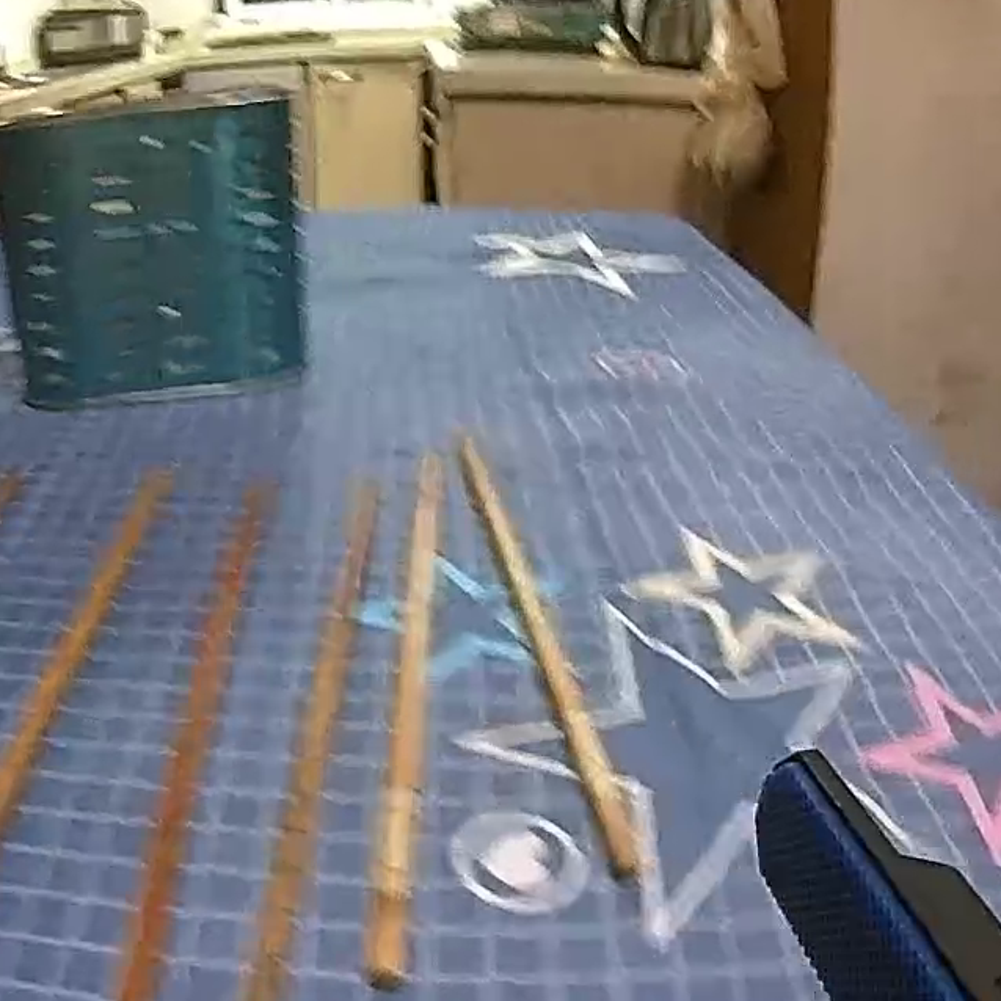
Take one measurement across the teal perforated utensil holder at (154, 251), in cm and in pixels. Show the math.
True size ≈ 14.6 cm
Edges: (3, 269), (302, 232)
Size in pixels = √((302 - 3)² + (269 - 232)²) = 301 px
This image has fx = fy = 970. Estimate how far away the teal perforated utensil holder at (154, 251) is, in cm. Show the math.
Depth = focal length × true size / size in pixels = 970 × 14.6 / 301 = 47.0 cm
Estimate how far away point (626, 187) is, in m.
1.617
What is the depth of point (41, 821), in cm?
22.2
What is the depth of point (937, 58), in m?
1.203
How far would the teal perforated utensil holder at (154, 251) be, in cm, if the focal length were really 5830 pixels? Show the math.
Depth = focal length × true size / size in pixels = 5830 × 14.6 / 301 = 282.8 cm
